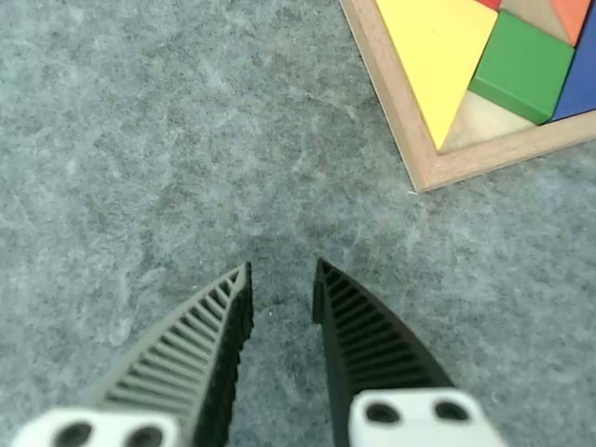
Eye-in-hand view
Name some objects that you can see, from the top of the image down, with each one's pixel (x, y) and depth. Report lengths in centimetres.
- yellow triangle block: [440, 45]; 17.3 cm
- green block: [522, 69]; 17.1 cm
- blue block: [578, 93]; 17.3 cm
- wooden puzzle tray: [429, 168]; 16.0 cm

